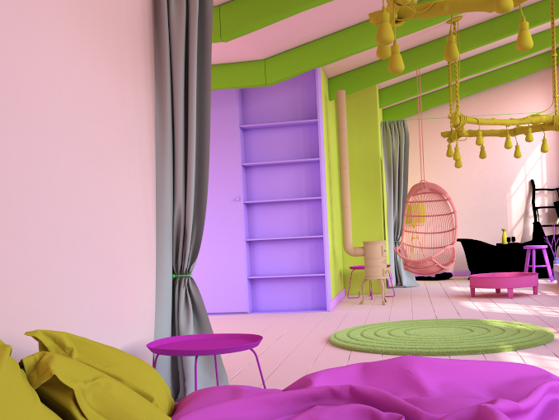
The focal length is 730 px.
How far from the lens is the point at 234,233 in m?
9.10

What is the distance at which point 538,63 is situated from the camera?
13.6 metres

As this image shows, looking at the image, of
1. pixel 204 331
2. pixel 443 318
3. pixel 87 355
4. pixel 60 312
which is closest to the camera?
pixel 87 355

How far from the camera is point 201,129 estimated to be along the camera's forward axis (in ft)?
15.1

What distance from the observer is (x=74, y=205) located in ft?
11.0

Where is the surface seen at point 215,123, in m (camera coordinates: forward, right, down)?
(9.18, -0.80, -1.07)

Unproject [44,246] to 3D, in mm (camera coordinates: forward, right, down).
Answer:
(3034, -983, 152)

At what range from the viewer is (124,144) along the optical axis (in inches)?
157

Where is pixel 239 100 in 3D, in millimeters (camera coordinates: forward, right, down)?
(9238, -502, -1365)

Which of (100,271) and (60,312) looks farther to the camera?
(100,271)

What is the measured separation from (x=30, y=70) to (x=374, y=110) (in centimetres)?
844

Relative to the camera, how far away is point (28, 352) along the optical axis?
2.84 meters

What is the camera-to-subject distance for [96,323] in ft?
11.4

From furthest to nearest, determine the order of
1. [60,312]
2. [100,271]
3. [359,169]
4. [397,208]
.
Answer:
[397,208], [359,169], [100,271], [60,312]

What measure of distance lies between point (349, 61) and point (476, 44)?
5.67ft

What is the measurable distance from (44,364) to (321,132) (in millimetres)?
7231

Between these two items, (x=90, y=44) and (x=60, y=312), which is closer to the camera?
(x=60, y=312)

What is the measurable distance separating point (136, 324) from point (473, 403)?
220 centimetres

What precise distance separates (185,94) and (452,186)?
10.1 metres

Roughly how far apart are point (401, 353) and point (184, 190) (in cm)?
225

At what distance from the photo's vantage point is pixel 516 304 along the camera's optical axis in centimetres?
877

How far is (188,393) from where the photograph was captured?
13.8ft

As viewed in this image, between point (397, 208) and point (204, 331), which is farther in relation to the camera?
point (397, 208)
